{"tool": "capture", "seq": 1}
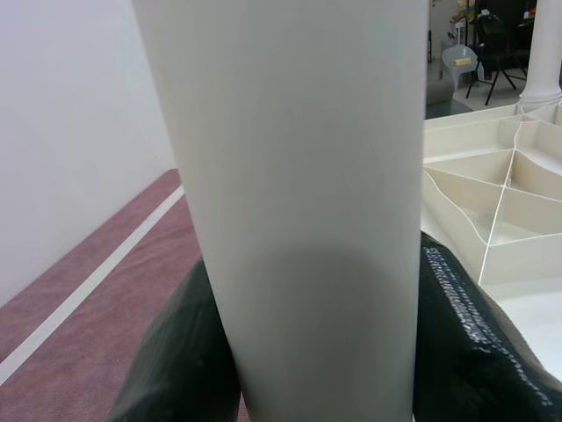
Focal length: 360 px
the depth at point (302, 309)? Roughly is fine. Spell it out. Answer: Five centimetres.
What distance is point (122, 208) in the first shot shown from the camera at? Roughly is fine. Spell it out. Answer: Fifty-eight centimetres.
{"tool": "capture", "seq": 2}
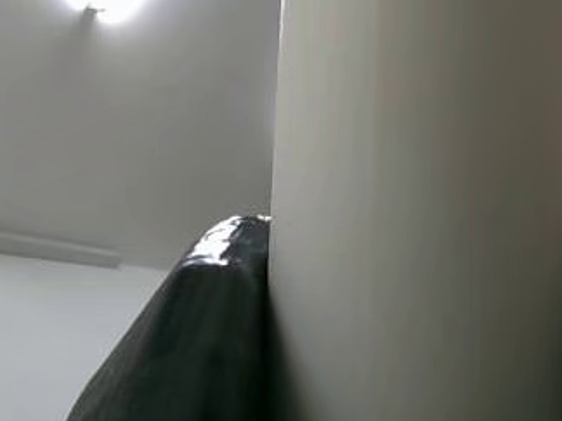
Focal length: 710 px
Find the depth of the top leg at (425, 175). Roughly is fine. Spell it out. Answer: Seven centimetres.
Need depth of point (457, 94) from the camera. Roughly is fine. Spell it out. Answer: Seven centimetres.
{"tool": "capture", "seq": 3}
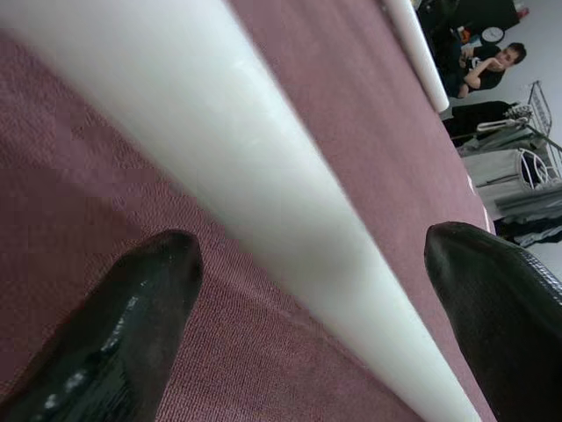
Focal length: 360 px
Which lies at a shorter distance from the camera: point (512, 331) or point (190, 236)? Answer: Point (512, 331).
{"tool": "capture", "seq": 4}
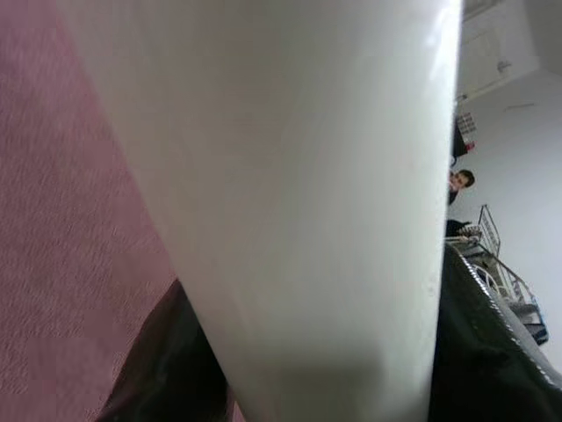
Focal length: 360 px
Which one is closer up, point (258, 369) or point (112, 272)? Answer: Point (258, 369).
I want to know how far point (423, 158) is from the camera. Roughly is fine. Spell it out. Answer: Five centimetres.
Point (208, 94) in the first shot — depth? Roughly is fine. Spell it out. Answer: Six centimetres.
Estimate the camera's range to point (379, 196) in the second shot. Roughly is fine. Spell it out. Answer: Seven centimetres.
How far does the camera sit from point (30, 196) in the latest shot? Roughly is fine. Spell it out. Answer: Seventeen centimetres.
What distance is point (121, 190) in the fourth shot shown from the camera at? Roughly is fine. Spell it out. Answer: Twenty-one centimetres.
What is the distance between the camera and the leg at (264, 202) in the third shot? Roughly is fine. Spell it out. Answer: Nine centimetres.
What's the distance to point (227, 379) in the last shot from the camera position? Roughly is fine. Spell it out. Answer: Six centimetres.
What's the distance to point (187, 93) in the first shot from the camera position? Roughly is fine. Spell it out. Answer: Six centimetres.
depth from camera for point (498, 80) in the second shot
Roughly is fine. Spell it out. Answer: Seven centimetres.
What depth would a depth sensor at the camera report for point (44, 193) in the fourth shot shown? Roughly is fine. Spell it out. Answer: Seventeen centimetres.
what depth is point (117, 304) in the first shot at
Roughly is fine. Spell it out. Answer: Thirty-five centimetres.
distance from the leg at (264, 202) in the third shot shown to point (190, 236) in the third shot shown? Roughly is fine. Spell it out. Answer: Two centimetres.
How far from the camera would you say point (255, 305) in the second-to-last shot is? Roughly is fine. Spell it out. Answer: Sixteen centimetres.
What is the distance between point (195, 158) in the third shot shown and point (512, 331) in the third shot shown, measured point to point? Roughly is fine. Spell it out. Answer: Eight centimetres.
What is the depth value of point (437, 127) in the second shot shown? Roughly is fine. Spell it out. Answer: Seven centimetres.
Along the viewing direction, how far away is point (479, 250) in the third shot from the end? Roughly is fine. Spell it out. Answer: Seven centimetres.
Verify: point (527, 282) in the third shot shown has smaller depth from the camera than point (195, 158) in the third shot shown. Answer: Yes.
